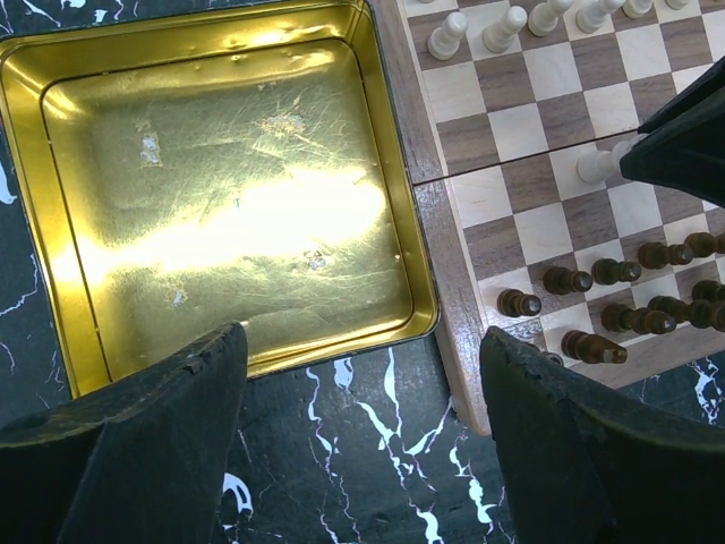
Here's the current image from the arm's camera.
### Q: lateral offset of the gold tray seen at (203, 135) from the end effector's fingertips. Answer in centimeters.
8.7cm left

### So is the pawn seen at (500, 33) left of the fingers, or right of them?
right

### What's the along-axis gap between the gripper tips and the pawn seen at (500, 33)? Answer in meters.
approximately 0.183m

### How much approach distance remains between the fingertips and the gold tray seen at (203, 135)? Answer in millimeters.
approximately 145mm

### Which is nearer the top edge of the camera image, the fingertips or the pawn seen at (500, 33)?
the pawn seen at (500, 33)

